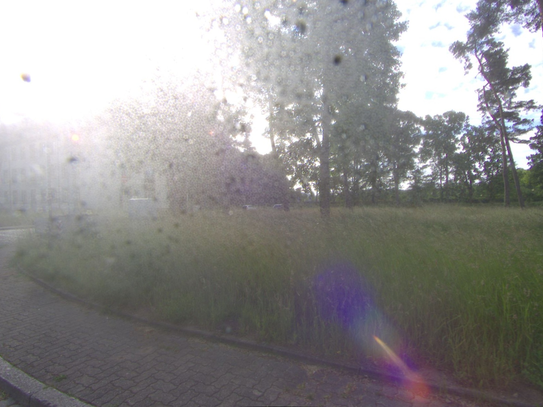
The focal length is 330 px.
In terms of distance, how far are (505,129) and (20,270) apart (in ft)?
145

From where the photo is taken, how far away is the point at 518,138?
45433 millimetres

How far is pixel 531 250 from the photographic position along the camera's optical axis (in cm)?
346

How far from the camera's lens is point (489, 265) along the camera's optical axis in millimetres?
3313

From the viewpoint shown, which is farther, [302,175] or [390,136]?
[302,175]

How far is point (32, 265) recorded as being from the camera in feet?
23.7

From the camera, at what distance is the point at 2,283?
253 inches

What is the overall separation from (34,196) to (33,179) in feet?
8.65

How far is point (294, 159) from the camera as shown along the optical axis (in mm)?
19022

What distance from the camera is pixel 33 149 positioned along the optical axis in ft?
181

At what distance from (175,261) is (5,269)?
556cm

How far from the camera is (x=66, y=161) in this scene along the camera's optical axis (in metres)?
50.1

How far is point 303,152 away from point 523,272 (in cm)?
1556

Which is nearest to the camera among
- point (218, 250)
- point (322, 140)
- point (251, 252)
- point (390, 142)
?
point (251, 252)

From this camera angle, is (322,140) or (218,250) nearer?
(218,250)

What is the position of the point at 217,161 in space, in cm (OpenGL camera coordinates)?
(-446, 332, -2763)

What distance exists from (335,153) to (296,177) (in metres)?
3.39

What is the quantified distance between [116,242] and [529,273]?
630cm

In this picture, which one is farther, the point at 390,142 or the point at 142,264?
the point at 390,142

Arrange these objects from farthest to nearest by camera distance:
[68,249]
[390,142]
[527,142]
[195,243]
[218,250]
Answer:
[527,142] > [390,142] > [68,249] > [195,243] > [218,250]

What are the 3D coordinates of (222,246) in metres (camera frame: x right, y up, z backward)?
(-0.69, -0.59, -4.71)

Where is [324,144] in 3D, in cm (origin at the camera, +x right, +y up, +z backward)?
(304, 322, -1890)

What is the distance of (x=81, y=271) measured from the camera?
5.60m
